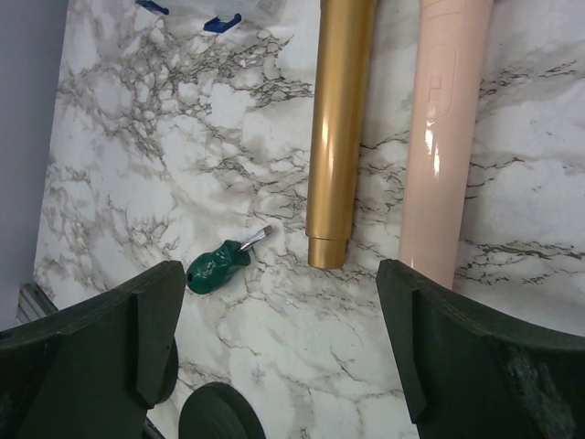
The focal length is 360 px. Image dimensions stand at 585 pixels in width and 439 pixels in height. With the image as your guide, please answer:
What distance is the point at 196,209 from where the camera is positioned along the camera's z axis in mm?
361

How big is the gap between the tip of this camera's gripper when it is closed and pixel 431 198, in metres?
0.096

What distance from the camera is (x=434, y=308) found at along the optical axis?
9.1cm

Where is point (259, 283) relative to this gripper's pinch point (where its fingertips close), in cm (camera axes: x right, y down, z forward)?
(-2.4, 3.4, 15.8)

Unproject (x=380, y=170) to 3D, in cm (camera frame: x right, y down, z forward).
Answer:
(5.8, -3.4, 24.1)

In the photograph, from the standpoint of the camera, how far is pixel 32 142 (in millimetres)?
631

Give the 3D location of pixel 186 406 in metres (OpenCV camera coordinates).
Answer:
(-0.105, 0.178, 0.343)

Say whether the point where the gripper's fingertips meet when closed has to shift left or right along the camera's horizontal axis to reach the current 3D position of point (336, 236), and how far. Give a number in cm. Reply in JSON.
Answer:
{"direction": "right", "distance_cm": 3.3}

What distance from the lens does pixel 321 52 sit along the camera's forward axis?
0.234 m

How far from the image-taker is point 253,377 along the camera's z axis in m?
0.308

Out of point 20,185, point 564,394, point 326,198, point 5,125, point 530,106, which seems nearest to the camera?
point 564,394

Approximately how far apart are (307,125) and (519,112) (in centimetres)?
14.3

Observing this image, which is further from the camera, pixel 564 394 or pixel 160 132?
pixel 160 132

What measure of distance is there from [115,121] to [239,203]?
267mm

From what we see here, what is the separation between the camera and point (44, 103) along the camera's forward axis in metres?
0.628

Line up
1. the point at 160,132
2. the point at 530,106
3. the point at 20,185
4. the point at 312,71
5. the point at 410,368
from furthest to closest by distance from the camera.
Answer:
the point at 20,185
the point at 160,132
the point at 312,71
the point at 530,106
the point at 410,368

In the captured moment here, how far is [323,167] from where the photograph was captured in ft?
0.768

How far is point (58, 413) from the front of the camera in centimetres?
7.1

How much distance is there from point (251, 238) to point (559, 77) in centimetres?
22.5

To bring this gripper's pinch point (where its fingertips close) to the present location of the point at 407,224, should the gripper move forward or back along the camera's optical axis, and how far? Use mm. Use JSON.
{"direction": "forward", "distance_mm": 55}

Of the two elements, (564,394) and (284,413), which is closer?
(564,394)

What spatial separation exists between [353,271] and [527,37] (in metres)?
0.170

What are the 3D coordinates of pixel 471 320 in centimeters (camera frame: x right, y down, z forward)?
(4.0, 2.3, 8.1)

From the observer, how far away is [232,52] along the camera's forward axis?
0.334 m

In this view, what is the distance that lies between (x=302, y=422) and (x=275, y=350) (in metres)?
0.057

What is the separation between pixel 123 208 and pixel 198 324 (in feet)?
0.642

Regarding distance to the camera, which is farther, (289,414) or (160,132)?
(160,132)
